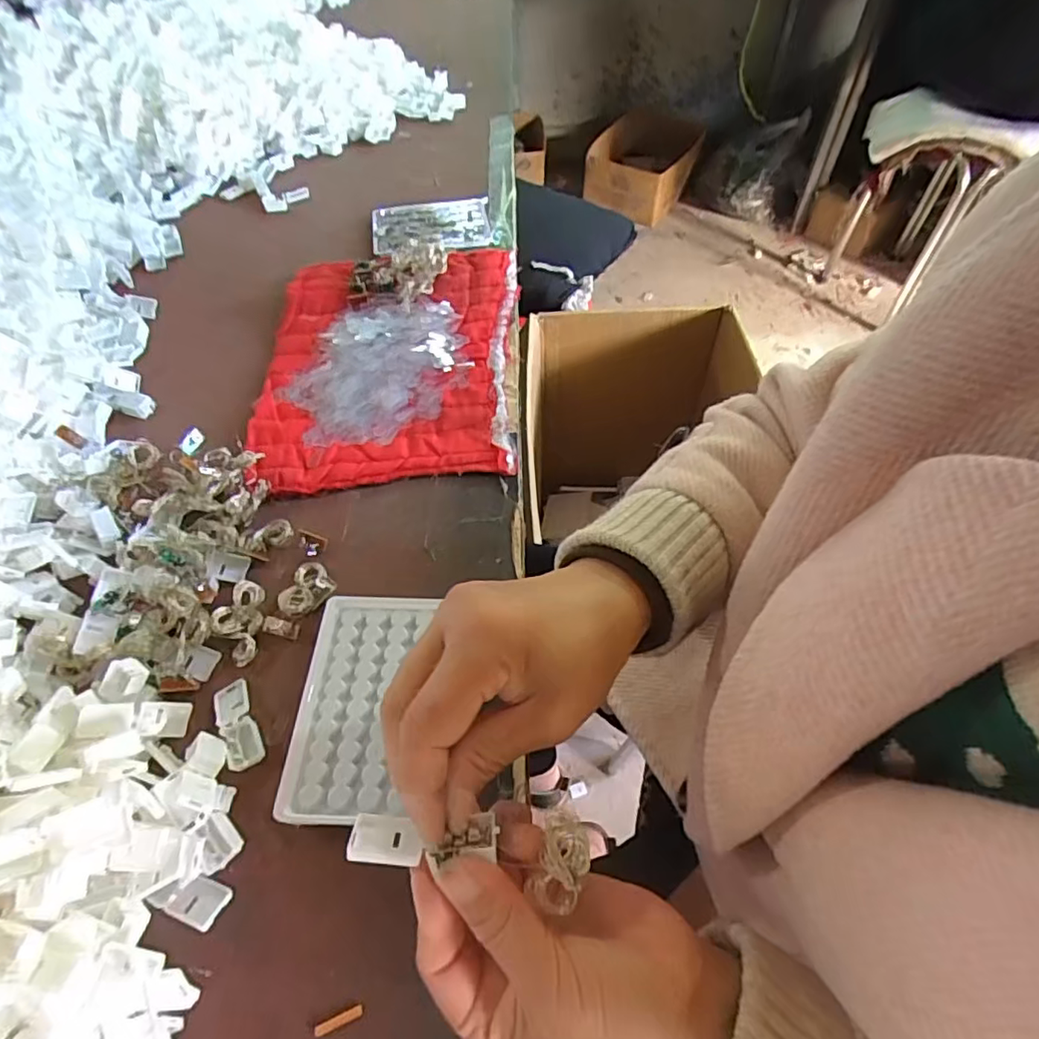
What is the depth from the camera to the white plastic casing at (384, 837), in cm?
22.5
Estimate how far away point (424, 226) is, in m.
0.663
